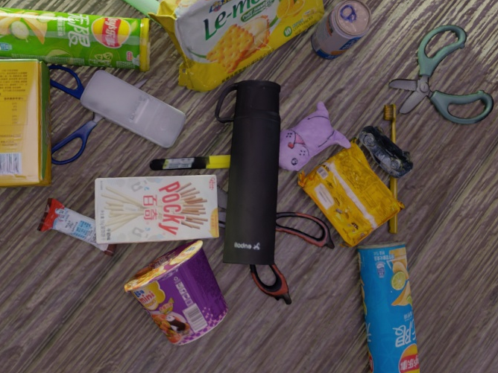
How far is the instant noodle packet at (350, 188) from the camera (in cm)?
96.4
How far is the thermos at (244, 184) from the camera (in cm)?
91.6
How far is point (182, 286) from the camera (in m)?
0.825
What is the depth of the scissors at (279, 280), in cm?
94.4
